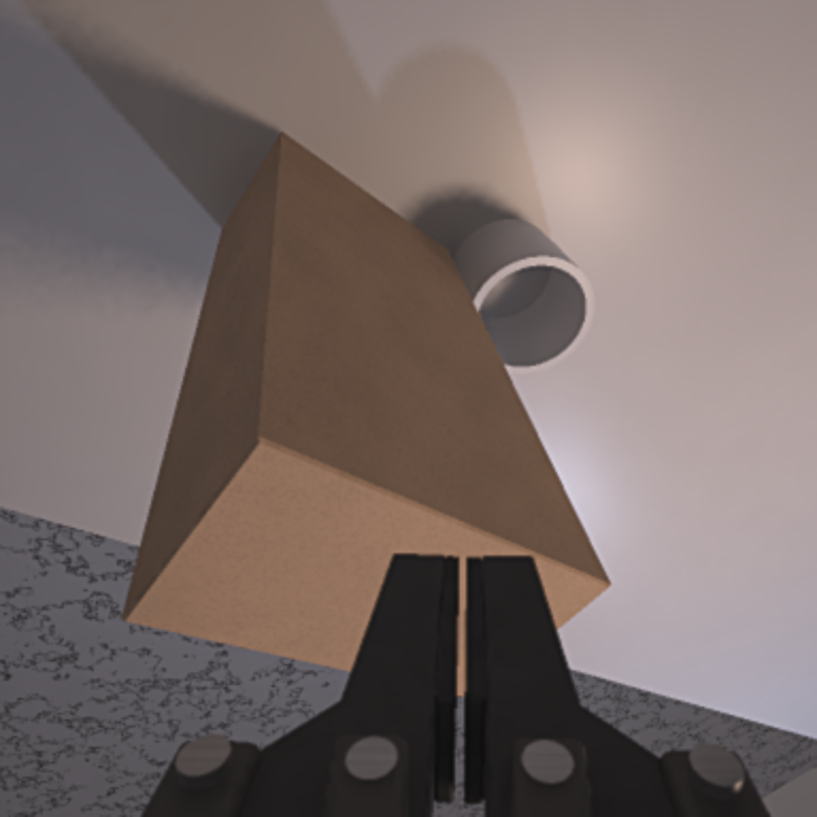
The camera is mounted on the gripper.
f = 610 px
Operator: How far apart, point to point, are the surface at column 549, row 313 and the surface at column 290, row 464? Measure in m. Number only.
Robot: 0.276
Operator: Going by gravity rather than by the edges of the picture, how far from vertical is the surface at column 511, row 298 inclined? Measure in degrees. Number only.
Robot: 90
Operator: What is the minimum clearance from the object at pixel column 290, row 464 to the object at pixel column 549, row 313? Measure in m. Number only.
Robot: 0.004
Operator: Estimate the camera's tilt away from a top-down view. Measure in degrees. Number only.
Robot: 38
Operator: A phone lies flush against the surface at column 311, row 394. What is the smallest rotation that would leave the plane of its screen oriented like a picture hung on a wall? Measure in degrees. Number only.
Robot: 0
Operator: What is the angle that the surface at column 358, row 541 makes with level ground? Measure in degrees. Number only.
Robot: 0
